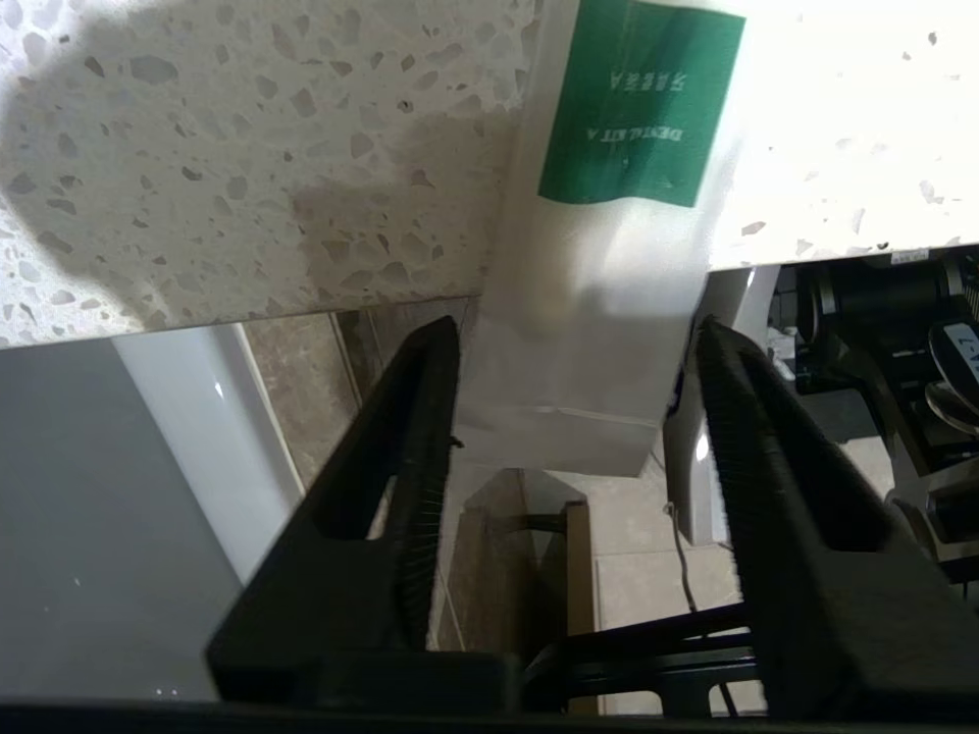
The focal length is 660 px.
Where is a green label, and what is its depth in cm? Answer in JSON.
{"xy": [650, 67], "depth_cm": 9.4}
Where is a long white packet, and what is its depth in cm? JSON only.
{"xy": [631, 120], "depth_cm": 9.8}
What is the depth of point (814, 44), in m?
0.098
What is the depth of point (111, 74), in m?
0.105
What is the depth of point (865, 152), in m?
0.106
